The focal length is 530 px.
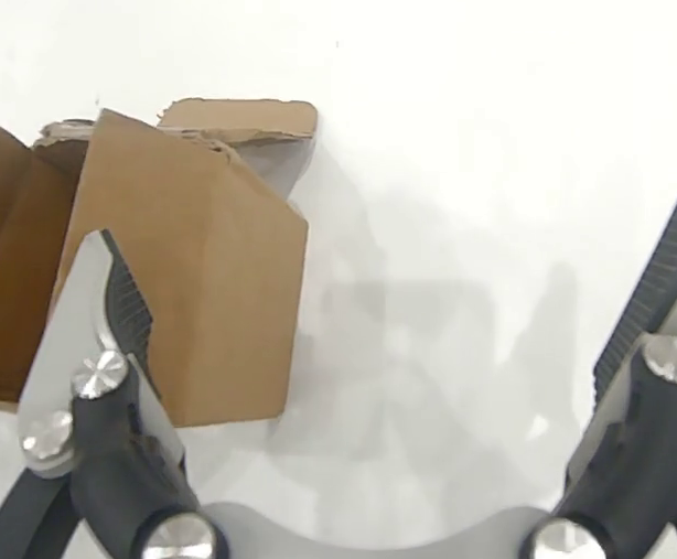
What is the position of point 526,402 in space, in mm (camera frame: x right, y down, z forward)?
(72, 46, 201)

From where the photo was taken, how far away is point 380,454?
20.8cm

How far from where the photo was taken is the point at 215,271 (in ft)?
0.53

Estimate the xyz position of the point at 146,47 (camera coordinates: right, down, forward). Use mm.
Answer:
(-102, -124, 272)

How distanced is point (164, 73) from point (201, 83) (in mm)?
23

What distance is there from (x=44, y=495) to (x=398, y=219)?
168 mm

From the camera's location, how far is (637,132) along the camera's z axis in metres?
0.21

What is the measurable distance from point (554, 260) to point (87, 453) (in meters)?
0.18

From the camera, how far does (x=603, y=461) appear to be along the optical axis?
0.07 meters

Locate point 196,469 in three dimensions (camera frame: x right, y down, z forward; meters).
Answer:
(-0.054, 0.075, 0.222)

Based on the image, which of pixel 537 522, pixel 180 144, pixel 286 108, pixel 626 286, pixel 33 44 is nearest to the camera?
pixel 537 522

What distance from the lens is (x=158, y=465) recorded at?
0.265 feet

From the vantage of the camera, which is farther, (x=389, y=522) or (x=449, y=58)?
(x=449, y=58)

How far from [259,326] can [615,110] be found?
17.3cm

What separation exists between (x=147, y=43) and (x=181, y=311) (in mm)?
192

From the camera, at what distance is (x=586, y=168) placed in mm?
211

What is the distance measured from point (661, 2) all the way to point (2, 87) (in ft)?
1.14

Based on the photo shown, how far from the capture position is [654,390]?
0.243 ft

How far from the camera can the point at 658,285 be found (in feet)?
0.28

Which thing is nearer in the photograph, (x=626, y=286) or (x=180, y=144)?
(x=180, y=144)

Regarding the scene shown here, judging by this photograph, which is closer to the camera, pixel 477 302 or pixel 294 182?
pixel 477 302

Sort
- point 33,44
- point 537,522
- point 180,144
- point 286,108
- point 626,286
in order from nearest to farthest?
point 537,522
point 180,144
point 626,286
point 286,108
point 33,44

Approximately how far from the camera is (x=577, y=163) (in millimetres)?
213
